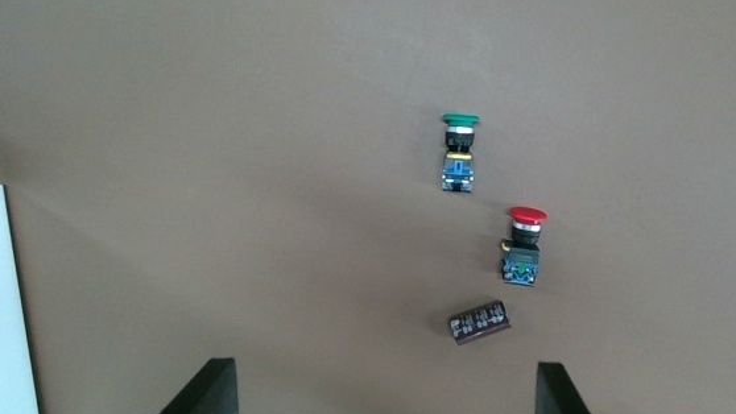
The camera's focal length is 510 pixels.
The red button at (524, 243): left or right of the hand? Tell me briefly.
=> Right, no doubt.
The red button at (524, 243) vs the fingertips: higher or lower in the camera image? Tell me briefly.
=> The red button at (524, 243) is higher in the camera image.
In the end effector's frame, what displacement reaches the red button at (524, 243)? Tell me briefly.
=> Shift 11.8 cm right, 3.9 cm down and 36.7 cm forward.
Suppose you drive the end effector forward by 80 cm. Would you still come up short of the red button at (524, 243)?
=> no
